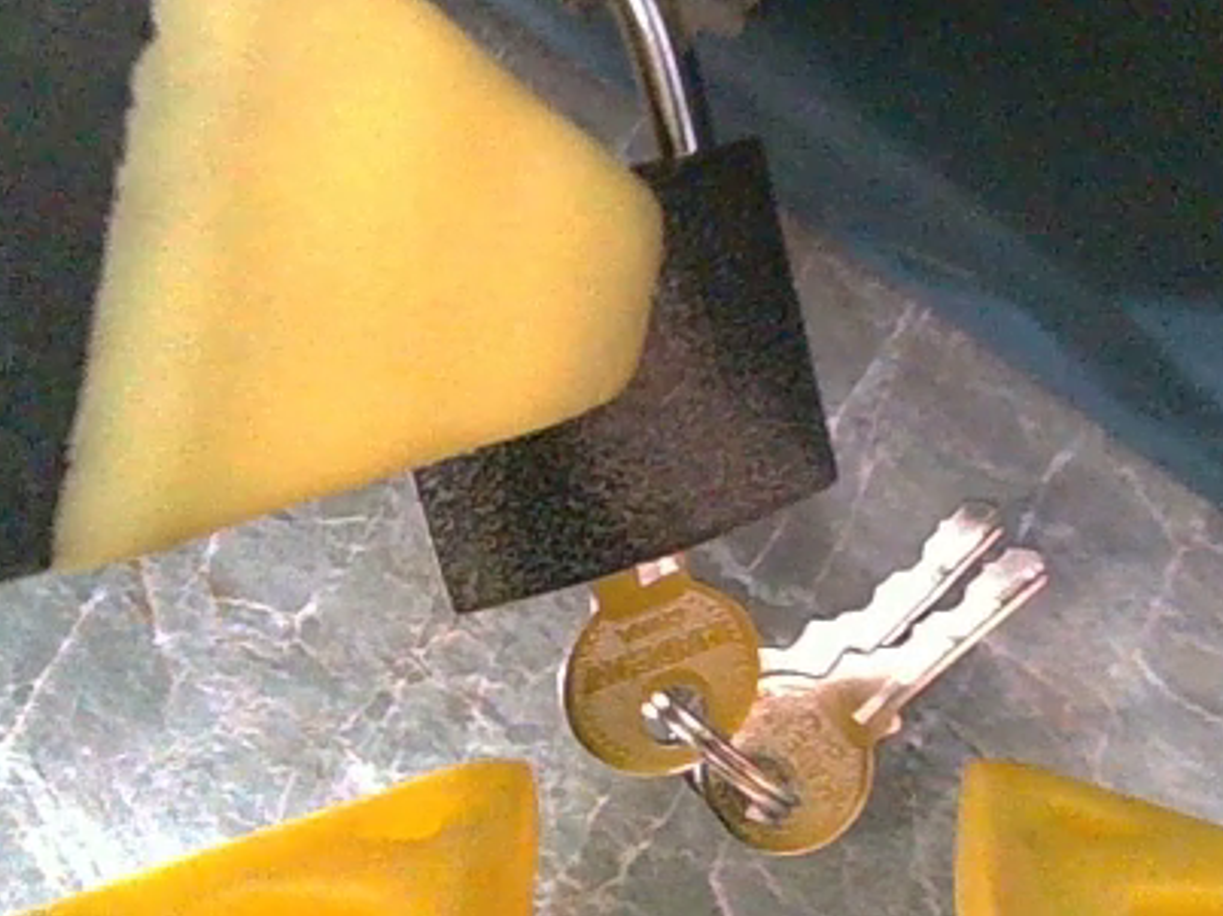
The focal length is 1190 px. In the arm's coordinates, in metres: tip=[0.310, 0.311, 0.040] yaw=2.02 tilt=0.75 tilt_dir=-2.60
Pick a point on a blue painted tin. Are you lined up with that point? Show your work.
Blue painted tin: pixel (1191, 168)
Spot straight below the gripper: (764, 807)
Gap right in the picture ≈ 0.029 m
Gap up in the picture ≈ 0.038 m
Picture right, in the arm's axes = (cos(yaw), sin(yaw)) = (cos(2.02), sin(2.02)) = (-0.434, 0.901)
Picture up, in the arm's axes = (-sin(yaw), cos(yaw)) = (-0.901, -0.434)
Move = gap right × picture right + gap up × picture up = 0.029 × (-0.434, 0.901) + 0.038 × (-0.901, -0.434) = (-0.047, 0.010) m
New position = tip + move = (0.310, 0.311) + (-0.047, 0.010) = (0.263, 0.321) m
Length of the move = √((-0.047)² + 0.010²) = 0.048 m
Lined up (within 0.02 m)? 0.048 ≥ 0.02, so no
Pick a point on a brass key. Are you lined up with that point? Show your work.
Brass key: pixel (658, 671)
Spot straight below the gripper: (764, 807)
Gap right in the picture ≈ -0.009 m
Gap up in the picture ≈ 0.012 m
Picture right, in the arm's axes = (cos(yaw), sin(yaw)) = (cos(2.02), sin(2.02)) = (-0.434, 0.901)
Picture up, in the arm's axes = (-sin(yaw), cos(yaw)) = (-0.901, -0.434)
Move = gap right × picture right + gap up × picture up = -0.009 × (-0.434, 0.901) + 0.012 × (-0.901, -0.434) = (-0.007, -0.013) m
New position = tip + move = (0.310, 0.311) + (-0.007, -0.013) = (0.303, 0.298) m
Length of the move = √((-0.007)² + (-0.013)²) = 0.015 m
Lined up (within 0.02 m)? 0.015 < 0.02, so yes
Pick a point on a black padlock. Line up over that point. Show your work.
Black padlock: pixel (676, 384)
Spot straight below the gripper: (764, 807)
Gap right in the picture ≈ -0.004 m
Gap up in the picture ≈ 0.032 m
Picture right, in the arm's axes = (cos(yaw), sin(yaw)) = (cos(2.02), sin(2.02)) = (-0.434, 0.901)
Picture up, in the arm's axes = (-sin(yaw), cos(yaw)) = (-0.901, -0.434)
Move = gap right × picture right + gap up × picture up = -0.004 × (-0.434, 0.901) + 0.032 × (-0.901, -0.434) = (-0.027, -0.017) m
New position = tip + move = (0.310, 0.311) + (-0.027, -0.017) = (0.283, 0.294) m
Length of the move = √((-0.027)² + (-0.017)²) = 0.032 m
Already lined up (within 0.02 m)? 0.032 ≥ 0.02, so no
